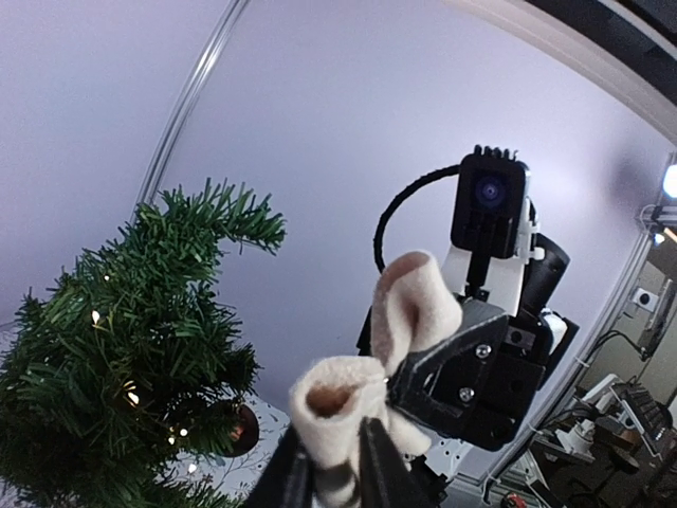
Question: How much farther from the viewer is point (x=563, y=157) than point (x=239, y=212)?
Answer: 42.9 cm

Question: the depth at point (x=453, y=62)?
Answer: 63.4 cm

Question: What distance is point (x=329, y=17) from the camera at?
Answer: 66.6 cm

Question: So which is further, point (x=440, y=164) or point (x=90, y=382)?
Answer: point (x=440, y=164)

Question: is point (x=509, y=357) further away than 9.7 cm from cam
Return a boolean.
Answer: true

